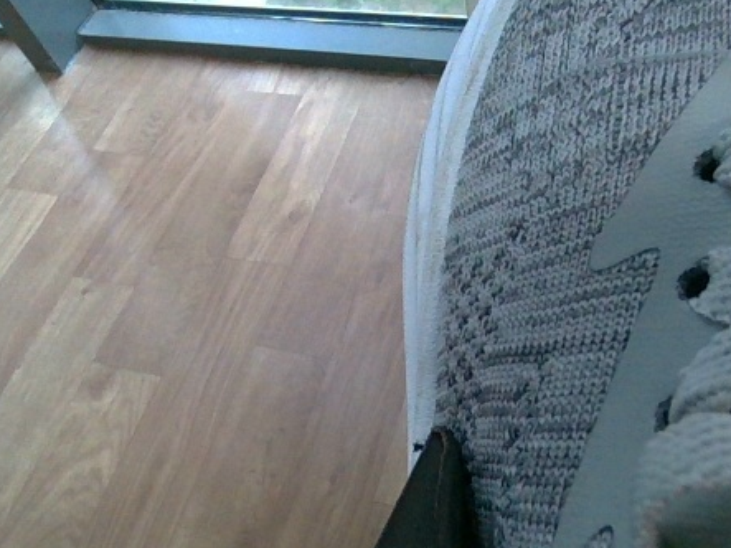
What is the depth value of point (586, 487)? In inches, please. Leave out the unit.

2.6

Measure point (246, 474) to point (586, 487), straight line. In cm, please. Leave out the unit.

68.7

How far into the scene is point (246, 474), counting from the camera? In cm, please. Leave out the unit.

70.8

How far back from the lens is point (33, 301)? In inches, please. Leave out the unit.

36.2

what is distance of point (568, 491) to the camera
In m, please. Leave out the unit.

0.068

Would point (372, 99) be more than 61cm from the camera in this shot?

yes

